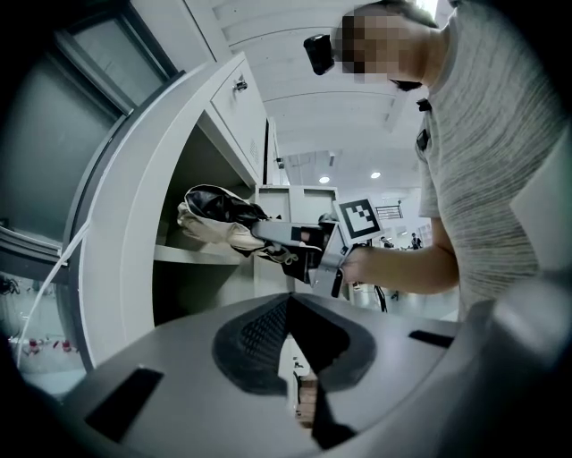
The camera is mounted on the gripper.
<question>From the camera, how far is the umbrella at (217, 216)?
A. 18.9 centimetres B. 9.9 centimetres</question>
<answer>A</answer>
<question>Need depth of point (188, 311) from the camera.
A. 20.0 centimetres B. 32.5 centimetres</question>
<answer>B</answer>
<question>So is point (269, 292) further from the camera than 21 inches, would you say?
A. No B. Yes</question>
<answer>A</answer>
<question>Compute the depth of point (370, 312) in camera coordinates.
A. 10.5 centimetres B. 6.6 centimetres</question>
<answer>B</answer>
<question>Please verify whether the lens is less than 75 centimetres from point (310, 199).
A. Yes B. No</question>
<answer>A</answer>
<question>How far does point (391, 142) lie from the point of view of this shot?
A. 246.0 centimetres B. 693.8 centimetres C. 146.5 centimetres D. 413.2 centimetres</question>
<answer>C</answer>
